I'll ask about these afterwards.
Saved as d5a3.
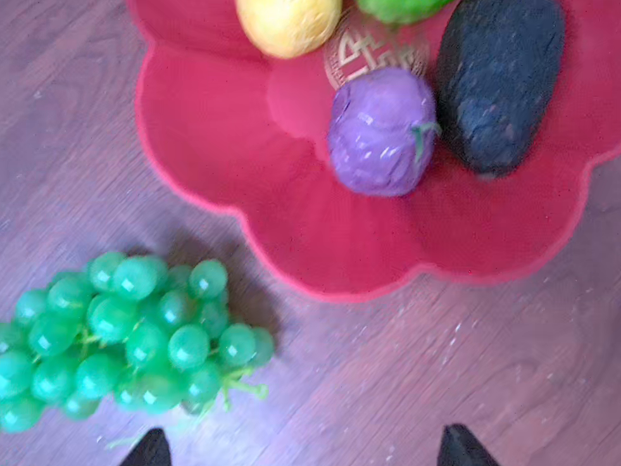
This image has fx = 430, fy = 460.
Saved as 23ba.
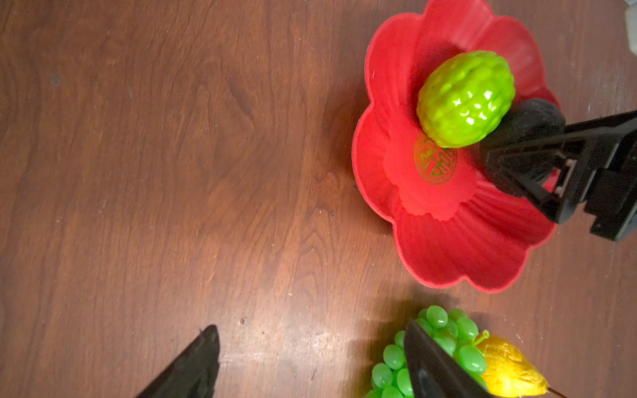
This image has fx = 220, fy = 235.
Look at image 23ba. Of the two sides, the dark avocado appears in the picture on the right.
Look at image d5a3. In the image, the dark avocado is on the right.
